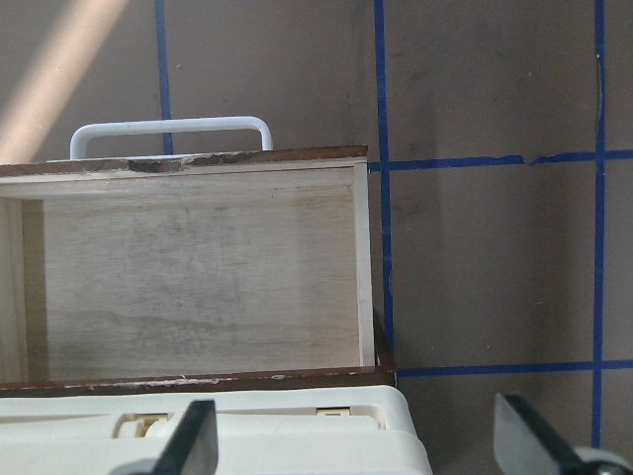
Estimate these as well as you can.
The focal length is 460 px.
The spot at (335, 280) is 12.1 centimeters above the work surface.
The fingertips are 36.8 centimeters off the work surface.
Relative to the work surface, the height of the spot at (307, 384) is 21.2 centimeters.
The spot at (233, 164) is 17.8 centimeters above the work surface.
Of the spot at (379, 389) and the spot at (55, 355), the spot at (379, 389) is higher.
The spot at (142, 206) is 11.7 centimeters above the work surface.
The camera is 52.3 centimeters above the work surface.
